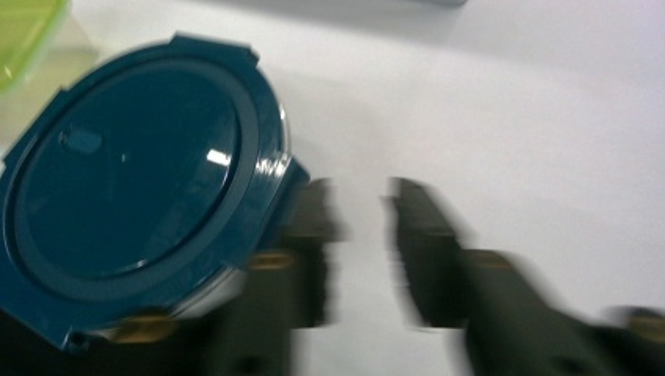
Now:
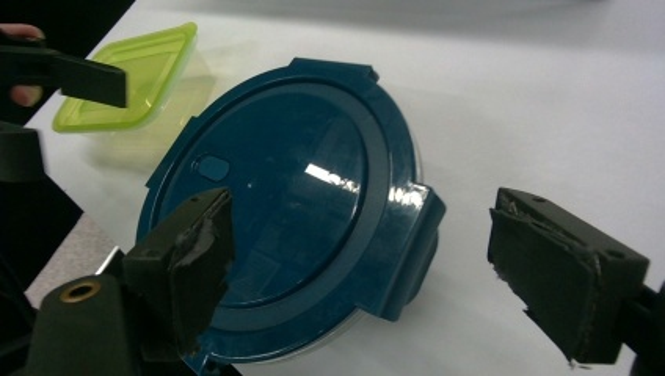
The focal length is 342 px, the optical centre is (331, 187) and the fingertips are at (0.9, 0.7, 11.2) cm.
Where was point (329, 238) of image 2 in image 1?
[200, 205]
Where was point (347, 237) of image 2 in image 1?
[217, 204]
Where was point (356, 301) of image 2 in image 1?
[223, 260]
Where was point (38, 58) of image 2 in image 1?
out of view
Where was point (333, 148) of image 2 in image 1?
[208, 122]
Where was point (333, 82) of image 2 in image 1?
[213, 60]
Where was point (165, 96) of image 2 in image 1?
[30, 65]
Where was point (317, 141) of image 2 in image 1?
[193, 116]
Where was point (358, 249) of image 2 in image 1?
[227, 214]
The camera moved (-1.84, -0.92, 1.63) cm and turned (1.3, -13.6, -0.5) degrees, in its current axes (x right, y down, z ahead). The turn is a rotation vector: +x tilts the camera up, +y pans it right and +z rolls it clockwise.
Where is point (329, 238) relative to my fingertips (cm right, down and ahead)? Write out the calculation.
Same point in image 1: (200, 205)
Lens distortion: small
Without the rotation = (200, 205) rotated by (-1.3, 13.6, 0.5) degrees = (287, 211)
Shift in x = 287 - 329 = -42 px
Pixels from centre = 287 - 331 = -44 px
Depth = (focal length · move right - pixels from centre · move ahead) / shift = (342 · (-1.84) - (-44) · 1.63) / (-42) = (-629.28 - (-71.72)) / (-42) = -557.56 / (-42) = 13.3 cm
Right of the camera = (x - centre x) · depth / focal length = (329 - 331) · 13.3 / 342 = -0.1 cm
Down from the camera = (y - centre y) · depth / focal length = (238 - 187) · 13.3 / 342 = 2.0 cm
Offset = (right, down, depth) - fingertips = (-0.1, 2.0, 13.3) - (0.9, 0.7, 11.2) = (-1.0, 1.3, 2.1) cm
Between the fingers? no
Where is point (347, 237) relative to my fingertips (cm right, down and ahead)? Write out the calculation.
Same point in image 1: (217, 204)
Lens distortion: small
Without the rotation = (217, 204) rotated by (-1.3, 13.6, 0.5) degrees = (302, 210)
Shift in x = 302 - 347 = -45 px
Pixels from centre = 302 - 331 = -29 px
Depth = (focal length · move right - pixels from centre · move ahead) / shift = (342 · (-1.84) - (-29) · 1.63) / (-45) = (-629.28 - (-47.27)) / (-45) = -582.01 / (-45) = 12.9 cm
Right of the camera = (x - centre x) · depth / focal length = (347 - 331) · 12.9 / 342 = 0.6 cm
Down from the camera = (y - centre y) · depth / focal length = (237 - 187) · 12.9 / 342 = 1.9 cm
Offset = (right, down, depth) - fingertips = (0.6, 1.9, 12.9) - (0.9, 0.7, 11.2) = (-0.3, 1.2, 1.7) cm
Between the fingers? maybe
